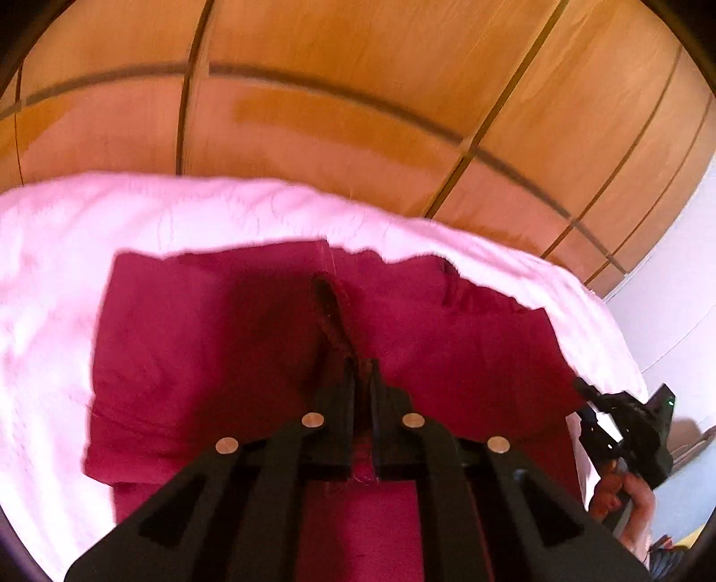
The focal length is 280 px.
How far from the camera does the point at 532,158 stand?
1.170ft

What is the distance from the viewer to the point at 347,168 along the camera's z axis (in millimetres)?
361

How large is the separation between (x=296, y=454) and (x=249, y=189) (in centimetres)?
29.8

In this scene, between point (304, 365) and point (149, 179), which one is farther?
point (149, 179)

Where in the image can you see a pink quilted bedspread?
(54,269)

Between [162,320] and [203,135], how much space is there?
274 mm

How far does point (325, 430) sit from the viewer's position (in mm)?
73

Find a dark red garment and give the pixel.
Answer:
(202, 336)

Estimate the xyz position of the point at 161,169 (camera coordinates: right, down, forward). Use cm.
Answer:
(-28.5, -18.7, 29.1)

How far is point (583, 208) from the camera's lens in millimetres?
451

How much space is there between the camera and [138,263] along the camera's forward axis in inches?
6.02

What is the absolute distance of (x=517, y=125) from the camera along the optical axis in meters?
0.31

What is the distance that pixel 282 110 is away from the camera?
10.87 inches

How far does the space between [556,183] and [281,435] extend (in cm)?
59.3

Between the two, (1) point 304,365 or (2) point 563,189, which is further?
(2) point 563,189

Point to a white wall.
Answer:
(685, 269)

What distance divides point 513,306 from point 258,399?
32.2 cm

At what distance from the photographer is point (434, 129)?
0.32 m

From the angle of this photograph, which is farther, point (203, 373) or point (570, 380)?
point (570, 380)

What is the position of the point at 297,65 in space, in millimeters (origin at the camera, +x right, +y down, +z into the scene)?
(-70, -273, 230)
